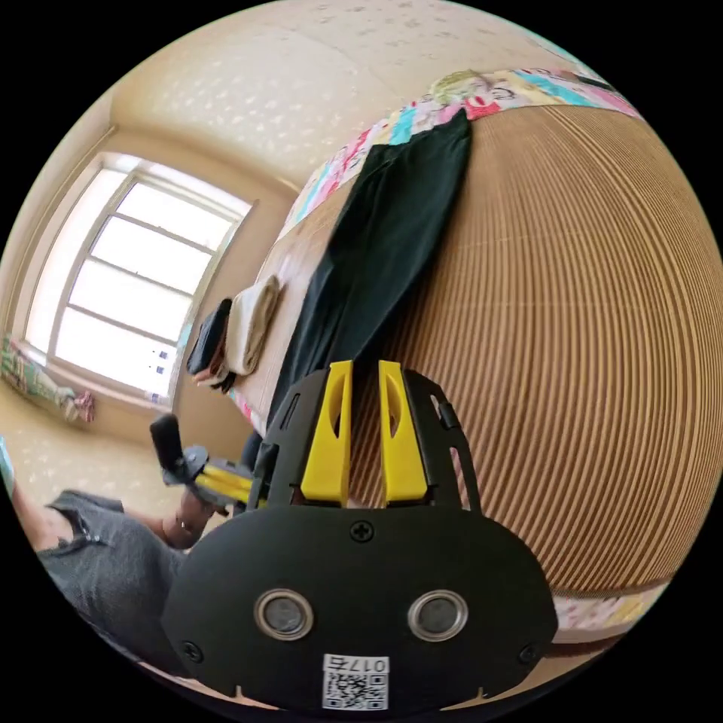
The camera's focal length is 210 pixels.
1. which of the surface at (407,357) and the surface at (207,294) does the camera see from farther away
the surface at (207,294)
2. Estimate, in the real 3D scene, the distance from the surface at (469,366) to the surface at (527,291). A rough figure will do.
11 cm
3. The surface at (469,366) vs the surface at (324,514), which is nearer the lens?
the surface at (324,514)
